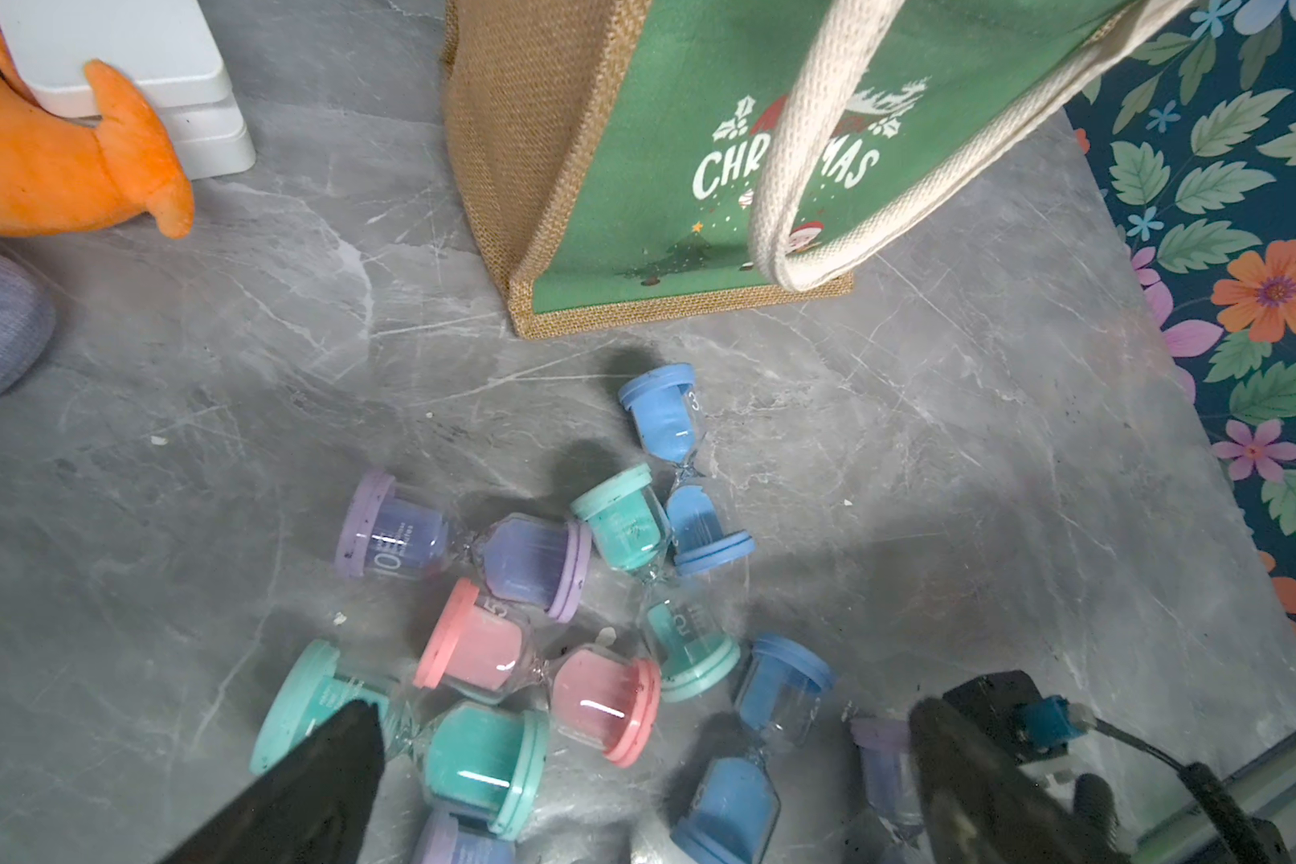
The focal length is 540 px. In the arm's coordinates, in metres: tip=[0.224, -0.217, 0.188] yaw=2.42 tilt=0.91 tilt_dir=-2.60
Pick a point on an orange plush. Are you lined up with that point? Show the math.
Orange plush: pixel (34, 174)
Where the gripper would land if lowered straight down: (522, 681)
Offset right in the picture ≈ -0.198 m
Offset up in the picture ≈ 0.166 m
Picture right, in the arm's axes = (cos(yaw), sin(yaw)) = (cos(2.42), sin(2.42)) = (-0.751, 0.661)
Picture up, in the arm's axes = (-sin(yaw), cos(yaw)) = (-0.661, -0.751)
Move = offset right · picture right + offset up · picture up = -0.198 · (-0.751, 0.661) + 0.166 · (-0.661, -0.751) = (0.039, -0.256) m
Goal = tip + move = (0.224, -0.217) + (0.039, -0.256) = (0.263, -0.473) m
Distance to move = √(0.039² + (-0.256)²) = 0.259 m
Lined up (within 0.02 m)? 0.259 ≥ 0.02, so no
